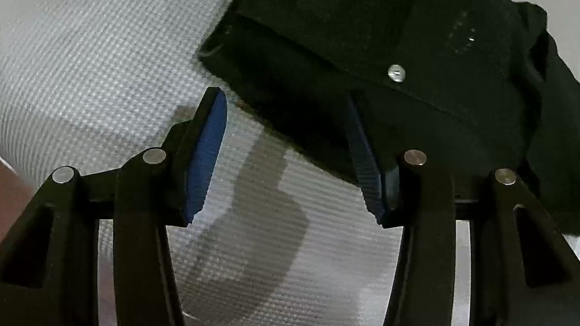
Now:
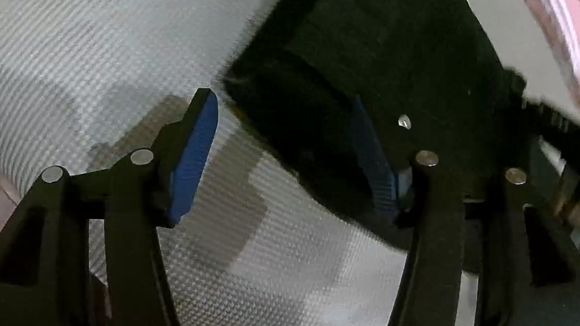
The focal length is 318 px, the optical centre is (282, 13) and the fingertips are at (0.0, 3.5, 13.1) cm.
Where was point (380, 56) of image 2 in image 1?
[345, 8]
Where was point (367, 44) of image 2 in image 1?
out of view
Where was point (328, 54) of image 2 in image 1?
[283, 12]
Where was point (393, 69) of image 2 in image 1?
[366, 22]
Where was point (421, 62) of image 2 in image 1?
[401, 10]
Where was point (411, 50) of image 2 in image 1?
out of view
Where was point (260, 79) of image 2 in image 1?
[235, 52]
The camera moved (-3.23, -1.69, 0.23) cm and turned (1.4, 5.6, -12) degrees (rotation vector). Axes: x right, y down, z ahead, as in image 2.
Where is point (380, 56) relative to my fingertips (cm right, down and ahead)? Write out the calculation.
Match in image 1: (345, 8)
Lens distortion: small
With the camera's turn undone = (345, 8) rotated by (-1.4, -5.6, 12) degrees = (312, 26)
Shift in x = 312 - 380 = -68 px
Pixels from centre = 312 - 282 = 30 px
Depth = (focal length * move right - pixels from centre * move ahead) / shift = (318 * (-3.23) - 30 * 0.23) / (-68) = (-1027.14 - 6.9) / (-68) = -1034.04 / (-68) = 15.2 cm
Right of the camera: about 4.9 cm
Down from the camera: about 2.2 cm
Offset = (right, down, depth) - fingertips = (4.9, 2.2, 15.2) - (0.0, 3.5, 13.1) = (4.9, -1.3, 2.1) cm
If I closed now, would that point be between the fingertips? no
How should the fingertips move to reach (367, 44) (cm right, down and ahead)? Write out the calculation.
Match in image 1: out of view, so can't triangulate
Depth by eye: about 14.7 cm
Right of the camera = (x - centre x) * depth / focal length = (367 - 282) * 14.7 / 318 = 3.9 cm
Down from the camera = (y - centre y) * depth / focal length = (44 - 13) * 14.7 / 318 = 1.4 cm
Offset = (right, down, depth) - fingertips = (3.9, 1.4, 14.7) - (0.0, 3.5, 13.1) = (3.9, -2.1, 1.6) cm
If I closed now, would that point be between the fingertips? no
